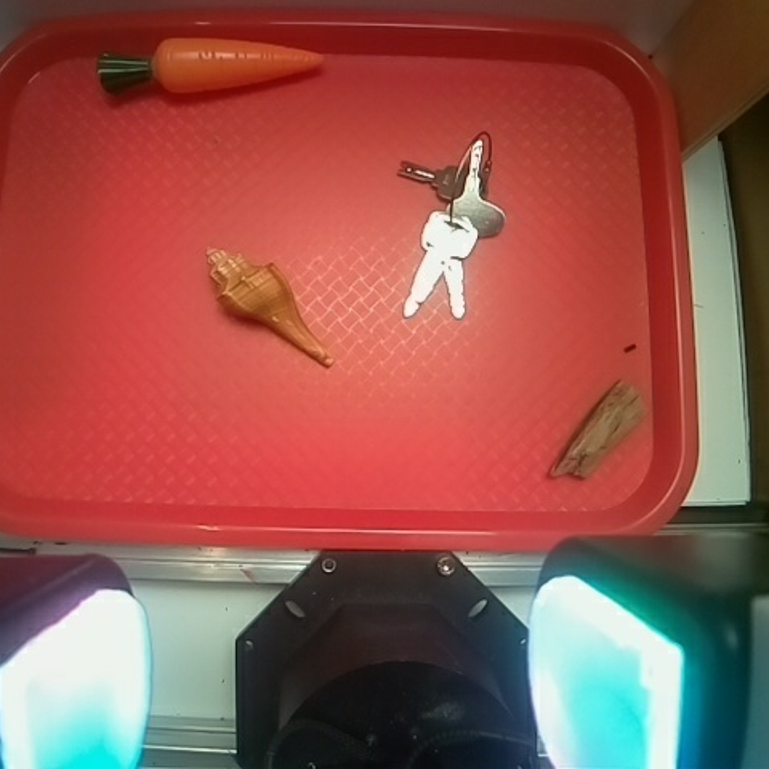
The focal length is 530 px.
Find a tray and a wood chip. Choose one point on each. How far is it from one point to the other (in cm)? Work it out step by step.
Tray: pixel (316, 521), depth ≈ 28.2 cm
Wood chip: pixel (599, 431), depth ≈ 28.5 cm
Difference across the image ≈ 16.3 cm
Depth difference = 28.5 − 28.2 = 0.3 cm
Straight-line distance = √(difference across the image² + depth difference²) = √(16.3² + 0.3²) = 16.3 cm
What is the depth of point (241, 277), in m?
0.286
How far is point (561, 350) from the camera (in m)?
0.297
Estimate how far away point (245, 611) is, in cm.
29.6
